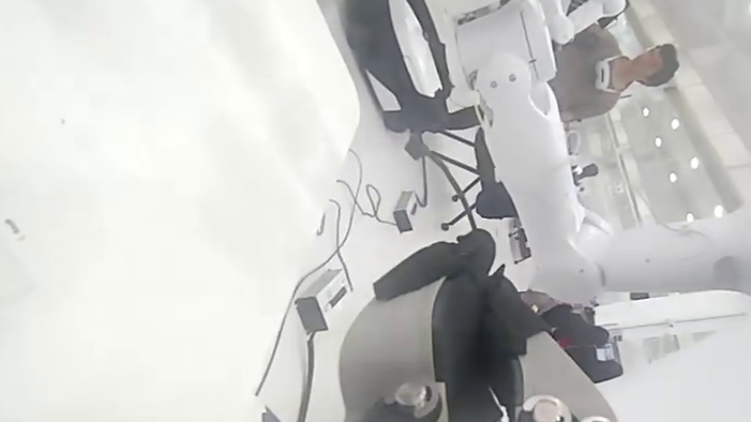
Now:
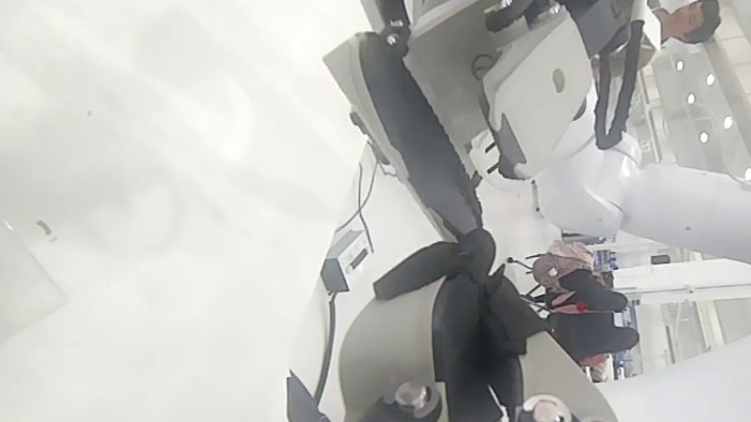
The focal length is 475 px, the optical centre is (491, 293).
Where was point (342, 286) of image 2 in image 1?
[320, 324]
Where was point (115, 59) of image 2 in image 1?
[92, 72]
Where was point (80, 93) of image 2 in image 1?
[57, 101]
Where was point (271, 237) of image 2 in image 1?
[245, 251]
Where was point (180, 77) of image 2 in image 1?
[157, 94]
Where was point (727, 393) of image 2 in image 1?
[698, 384]
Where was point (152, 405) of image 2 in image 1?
[118, 409]
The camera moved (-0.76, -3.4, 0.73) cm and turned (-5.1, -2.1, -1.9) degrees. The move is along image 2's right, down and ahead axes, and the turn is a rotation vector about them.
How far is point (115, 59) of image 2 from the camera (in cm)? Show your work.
In image 1: (92, 72)
Lens distortion: small
With the camera's turn undone = (92, 72) rotated by (5.1, 2.1, 1.9) degrees = (111, 13)
Disparity in y = 13 - 59 = -46 px
Pixels from centre = 13 - 293 = -280 px
Depth = (focal length · move down - pixels from centre · move ahead) / disparity = (475 · (-3.4) - (-280) · 0.73) / (-46) = (-1615 - (-204.4)) / (-46) = -1410.6 / (-46) = 30.7 cm
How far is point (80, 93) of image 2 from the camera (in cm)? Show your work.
In image 1: (57, 101)
Lens distortion: small
With the camera's turn undone = (57, 101) rotated by (5.1, 2.1, 1.9) degrees = (78, 43)
Disparity in y = 43 - 93 = -50 px
Pixels from centre = 43 - 293 = -250 px
Depth = (focal length · move down - pixels from centre · move ahead) / disparity = (475 · (-3.4) - (-250) · 0.73) / (-50) = (-1615 - (-182.5)) / (-50) = -1432.5 / (-50) = 28.6 cm
